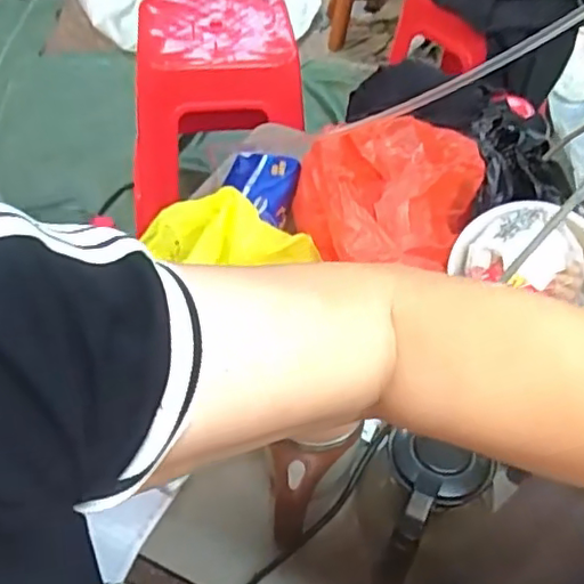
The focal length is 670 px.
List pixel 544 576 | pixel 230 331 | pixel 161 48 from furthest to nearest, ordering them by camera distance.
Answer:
pixel 161 48 > pixel 544 576 > pixel 230 331

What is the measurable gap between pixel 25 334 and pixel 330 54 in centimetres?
222.6

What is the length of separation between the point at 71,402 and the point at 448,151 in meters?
0.659

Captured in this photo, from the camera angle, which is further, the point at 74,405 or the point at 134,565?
the point at 134,565

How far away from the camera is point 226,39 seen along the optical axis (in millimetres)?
1274

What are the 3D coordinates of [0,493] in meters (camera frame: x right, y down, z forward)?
(-0.071, 0.050, 0.166)

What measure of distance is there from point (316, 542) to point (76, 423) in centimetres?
49.0

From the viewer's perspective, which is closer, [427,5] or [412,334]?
[412,334]

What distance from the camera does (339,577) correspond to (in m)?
0.612

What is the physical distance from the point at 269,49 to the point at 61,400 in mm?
1235

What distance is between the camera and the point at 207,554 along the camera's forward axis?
611mm

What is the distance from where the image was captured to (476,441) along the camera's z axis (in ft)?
0.968

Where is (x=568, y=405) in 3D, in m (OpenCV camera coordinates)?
(0.108, 0.044, 0.259)

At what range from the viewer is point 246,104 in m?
1.255

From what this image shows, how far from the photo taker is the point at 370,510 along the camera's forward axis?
0.628m

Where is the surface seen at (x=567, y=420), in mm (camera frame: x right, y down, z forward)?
(109, 51, 263)

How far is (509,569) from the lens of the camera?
0.425 metres

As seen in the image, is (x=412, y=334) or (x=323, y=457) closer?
(x=412, y=334)

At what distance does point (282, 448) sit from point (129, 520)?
0.583 feet

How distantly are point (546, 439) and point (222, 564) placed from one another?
0.413 metres

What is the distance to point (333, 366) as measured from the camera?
27.0 cm

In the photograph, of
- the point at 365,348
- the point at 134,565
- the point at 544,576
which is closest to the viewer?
the point at 365,348

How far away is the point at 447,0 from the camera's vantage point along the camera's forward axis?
1.371 m
